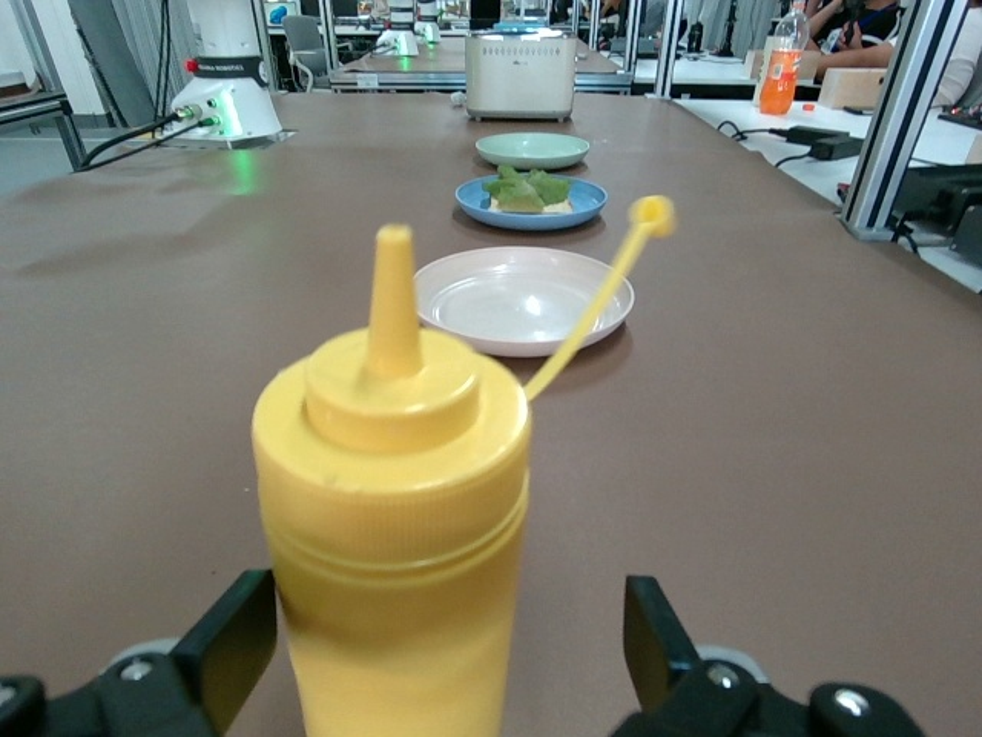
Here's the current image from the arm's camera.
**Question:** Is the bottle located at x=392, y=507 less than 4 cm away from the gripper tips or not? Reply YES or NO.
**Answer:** NO.

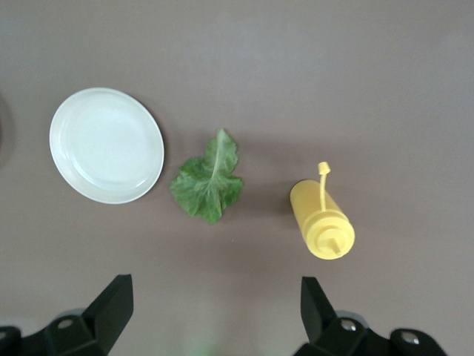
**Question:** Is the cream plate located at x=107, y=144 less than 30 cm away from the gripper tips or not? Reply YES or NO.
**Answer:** NO.

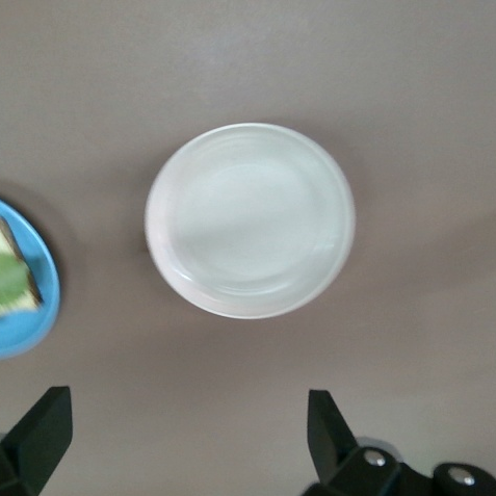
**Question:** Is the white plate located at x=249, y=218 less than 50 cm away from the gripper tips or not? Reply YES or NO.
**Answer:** YES.

